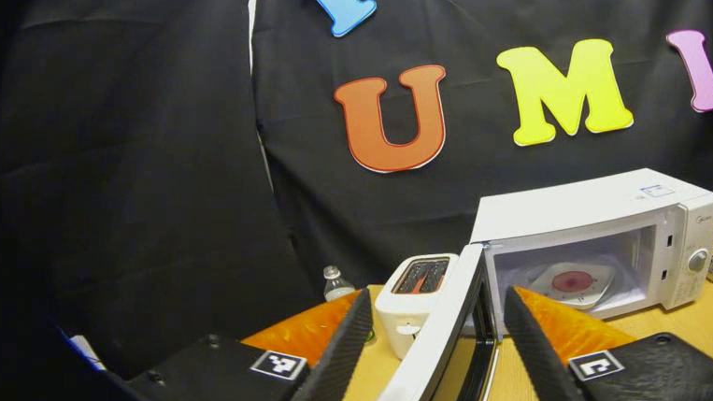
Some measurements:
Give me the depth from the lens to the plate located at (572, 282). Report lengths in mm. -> It's roughly 429 millimeters from the lens.
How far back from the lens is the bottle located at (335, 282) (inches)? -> I'd say 19.2 inches.
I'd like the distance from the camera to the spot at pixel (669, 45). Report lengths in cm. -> 34.5 centimeters, roughly.
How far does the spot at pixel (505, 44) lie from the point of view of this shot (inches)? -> 22.8 inches.
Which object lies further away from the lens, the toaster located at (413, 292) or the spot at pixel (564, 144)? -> The spot at pixel (564, 144).
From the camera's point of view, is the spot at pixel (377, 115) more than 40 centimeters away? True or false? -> true
